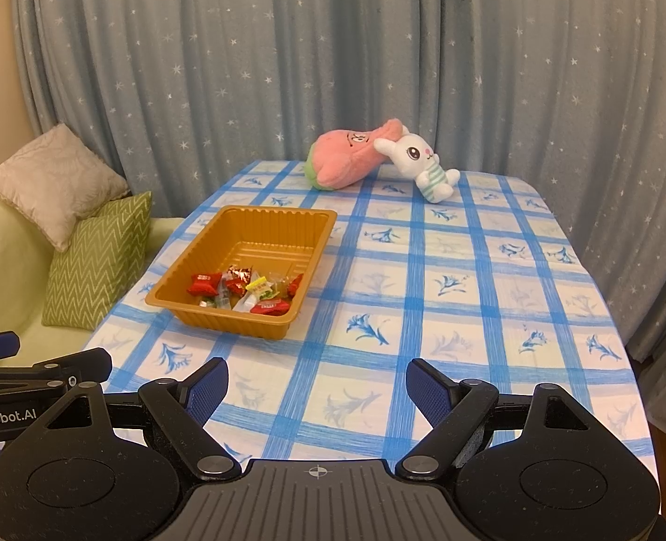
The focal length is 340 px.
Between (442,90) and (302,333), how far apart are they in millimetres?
760

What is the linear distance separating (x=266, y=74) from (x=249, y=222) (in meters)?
0.542

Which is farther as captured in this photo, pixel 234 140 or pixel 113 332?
pixel 234 140

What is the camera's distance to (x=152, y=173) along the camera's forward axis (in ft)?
3.864

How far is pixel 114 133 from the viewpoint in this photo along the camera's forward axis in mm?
1049

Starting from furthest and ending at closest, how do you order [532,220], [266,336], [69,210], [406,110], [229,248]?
[69,210] > [406,110] > [532,220] > [229,248] > [266,336]

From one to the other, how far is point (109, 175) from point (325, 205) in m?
0.948

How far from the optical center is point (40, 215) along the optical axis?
2.760 feet

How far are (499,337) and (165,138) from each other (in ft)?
3.996

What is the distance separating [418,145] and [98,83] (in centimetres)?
113.0

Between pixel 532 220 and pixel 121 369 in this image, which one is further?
pixel 532 220

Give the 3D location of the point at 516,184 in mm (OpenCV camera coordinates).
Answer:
(500, -235, 838)

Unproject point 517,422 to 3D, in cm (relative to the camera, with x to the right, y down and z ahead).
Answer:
(5.3, 4.2, 8.2)

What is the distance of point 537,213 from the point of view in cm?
70.4

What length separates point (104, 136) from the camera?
1101 mm

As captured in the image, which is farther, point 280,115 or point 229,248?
point 280,115

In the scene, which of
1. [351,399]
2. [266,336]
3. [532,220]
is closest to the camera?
[351,399]

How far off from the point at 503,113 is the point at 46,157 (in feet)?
4.960

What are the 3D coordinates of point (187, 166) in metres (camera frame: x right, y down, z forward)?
(-0.498, -0.362, 1.102)

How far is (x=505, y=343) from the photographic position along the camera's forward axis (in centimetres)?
42.8

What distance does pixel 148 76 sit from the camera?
945mm

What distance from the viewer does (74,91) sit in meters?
0.955

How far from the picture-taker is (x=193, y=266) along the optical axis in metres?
0.518
